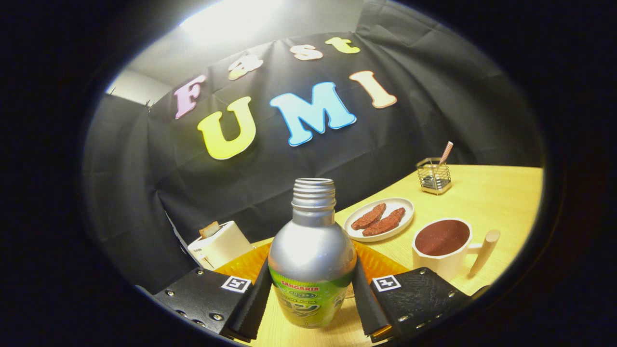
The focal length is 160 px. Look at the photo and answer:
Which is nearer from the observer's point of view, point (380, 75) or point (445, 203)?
point (445, 203)

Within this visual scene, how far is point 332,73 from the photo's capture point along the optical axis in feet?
2.148

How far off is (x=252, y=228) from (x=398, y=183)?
687mm

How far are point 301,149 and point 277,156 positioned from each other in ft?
0.341

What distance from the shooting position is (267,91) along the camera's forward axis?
634mm

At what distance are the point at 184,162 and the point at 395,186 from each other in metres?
1.010

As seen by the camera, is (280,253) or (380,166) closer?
(280,253)

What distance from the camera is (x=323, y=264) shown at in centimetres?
8.4

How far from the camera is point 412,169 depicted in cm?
68.7

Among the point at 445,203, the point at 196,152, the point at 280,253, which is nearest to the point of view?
the point at 280,253

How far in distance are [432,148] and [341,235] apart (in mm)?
918

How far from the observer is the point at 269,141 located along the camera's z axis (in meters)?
0.638

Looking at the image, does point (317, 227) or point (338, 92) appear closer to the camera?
point (317, 227)

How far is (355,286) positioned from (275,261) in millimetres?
60

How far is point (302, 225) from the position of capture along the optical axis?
0.099m

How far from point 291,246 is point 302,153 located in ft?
1.916

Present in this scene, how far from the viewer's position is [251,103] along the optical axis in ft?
2.072

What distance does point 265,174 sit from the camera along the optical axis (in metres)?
0.641

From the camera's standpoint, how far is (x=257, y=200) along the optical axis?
2.107ft

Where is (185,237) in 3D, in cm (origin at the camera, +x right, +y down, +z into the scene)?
(-72.5, 37.8, 61.6)

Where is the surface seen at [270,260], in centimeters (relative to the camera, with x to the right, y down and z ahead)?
(-3.1, 6.7, 9.7)

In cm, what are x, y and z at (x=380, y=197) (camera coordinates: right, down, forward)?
(26.1, 7.8, 57.5)

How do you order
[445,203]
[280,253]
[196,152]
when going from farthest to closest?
[196,152], [445,203], [280,253]
